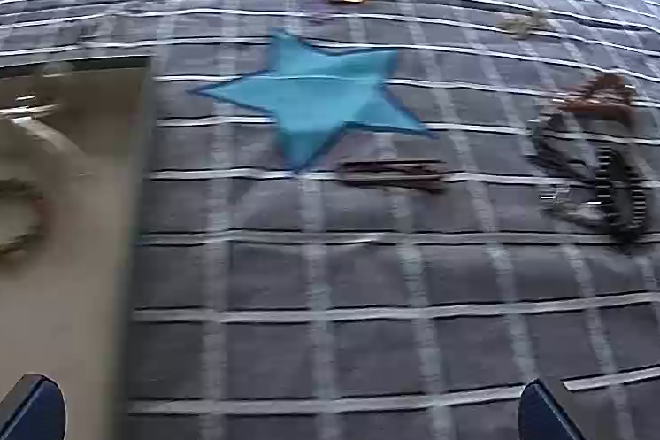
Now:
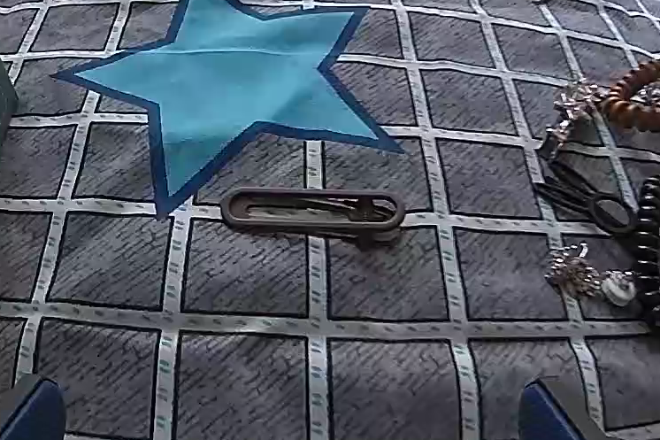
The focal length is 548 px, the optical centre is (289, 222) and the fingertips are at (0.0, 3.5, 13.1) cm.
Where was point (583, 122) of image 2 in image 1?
[558, 117]
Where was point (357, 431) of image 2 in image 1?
[440, 294]
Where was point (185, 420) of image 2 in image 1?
[332, 294]
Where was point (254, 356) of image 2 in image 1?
[368, 255]
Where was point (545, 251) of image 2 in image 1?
[539, 194]
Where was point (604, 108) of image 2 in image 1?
[572, 108]
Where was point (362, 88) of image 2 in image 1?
[408, 100]
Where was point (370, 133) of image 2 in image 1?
[417, 127]
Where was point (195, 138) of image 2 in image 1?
[306, 131]
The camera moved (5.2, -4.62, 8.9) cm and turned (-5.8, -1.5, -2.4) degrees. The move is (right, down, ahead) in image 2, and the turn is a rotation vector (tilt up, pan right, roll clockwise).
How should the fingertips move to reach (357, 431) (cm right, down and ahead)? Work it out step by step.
Match in image 1: (440, 294)
Lens distortion: small
With the camera's turn undone = (440, 294) rotated by (5.8, 1.5, 2.4) degrees = (452, 245)
Disparity in y = 245 - 431 = -186 px
Pixels from centre = 245 - 222 = 23 px
Depth = (focal length · move down - pixels from centre · move ahead) / disparity = (548 · (-4.62) - 23 · 8.9) / (-186) = (-2531.76 - 204.7) / (-186) = -2736.46 / (-186) = 14.7 cm
Right of the camera ≈ 1.9 cm
Down from the camera ≈ 5.9 cm
From the fingertips = (right, down, depth) - fingertips = (1.9, 5.9, 14.7) - (0.0, 3.5, 13.1) = (1.9, 2.4, 1.6) cm
Would closing now pinch that exact spot? no
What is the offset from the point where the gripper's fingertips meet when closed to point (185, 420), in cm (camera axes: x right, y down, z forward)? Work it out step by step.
Match in image 1: (332, 294)
Lens distortion: large, but it mostly cancels out here
With the camera's turn undone = (332, 294) rotated by (5.8, 1.5, 2.4) degrees = (344, 240)
Disparity in y = 240 - 420 = -180 px
Pixels from centre = 240 - 222 = 18 px
Depth = (focal length · move down - pixels from centre · move ahead) / disparity = (548 · (-4.62) - 18 · 8.9) / (-180) = (-2531.76 - 160.2) / (-180) = -2691.96 / (-180) = 15.0 cm
Right of the camera ≈ -3.0 cm
Down from the camera ≈ 5.7 cm
From the fingertips = (right, down, depth) - fingertips = (-3.0, 5.7, 15.0) - (0.0, 3.5, 13.1) = (-3.0, 2.2, 1.9) cm
Would closing now pinch that exact spot? no
